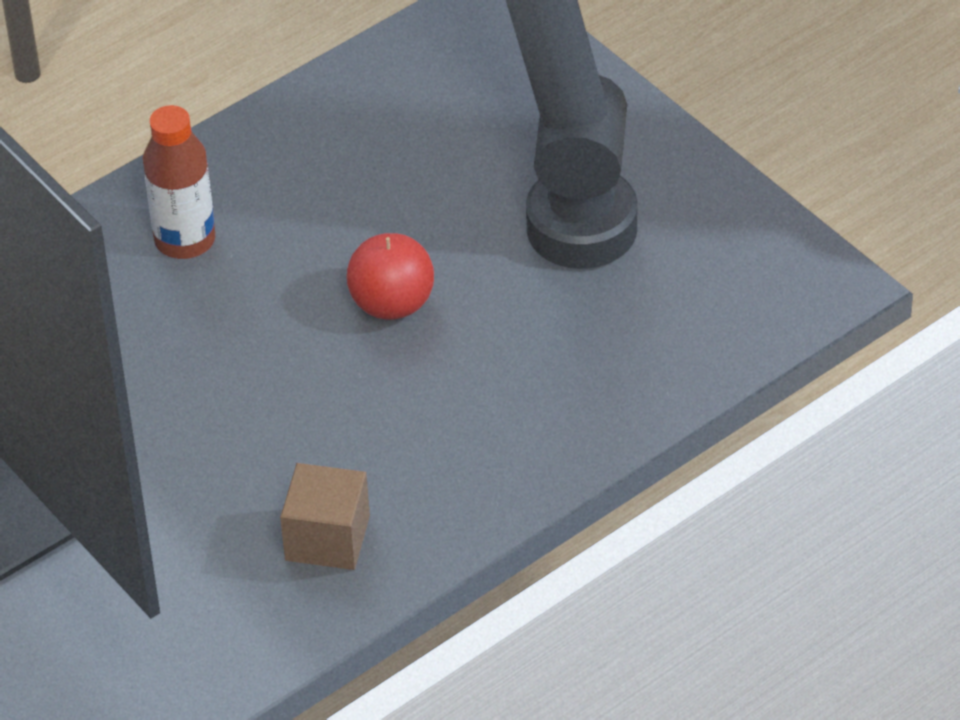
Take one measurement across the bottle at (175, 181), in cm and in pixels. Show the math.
Physical size ≈ 4.7 cm
Opposite edges: (146, 185), (208, 178)
Size in pixels = sqrt((208 - 146)^2 + (185 - 178)^2) = 62 px
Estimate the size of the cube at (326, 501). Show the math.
Physical size ≈ 6.9 cm
Opposite edges: (318, 564), (331, 467)
Size in pixels = sqrt((331 - 318)^2 + (564 - 467)^2) = 98 px
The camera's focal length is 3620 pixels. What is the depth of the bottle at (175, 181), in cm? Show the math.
Depth = focal length * physical size / size in pixels = 3620 * 4.7 / 62 = 274.4 cm
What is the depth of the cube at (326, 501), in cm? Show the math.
Depth = focal length * physical size / size in pixels = 3620 * 6.9 / 98 = 254.9 cm
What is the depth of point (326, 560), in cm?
254.9
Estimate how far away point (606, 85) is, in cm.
268.9
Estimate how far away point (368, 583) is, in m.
2.54
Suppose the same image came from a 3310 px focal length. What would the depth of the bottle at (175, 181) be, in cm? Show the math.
Depth = focal length * physical size / size in pixels = 3310 * 4.7 / 62 = 250.9 cm
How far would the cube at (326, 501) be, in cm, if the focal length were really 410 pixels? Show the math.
Depth = focal length * physical size / size in pixels = 410 * 6.9 / 98 = 28.9 cm
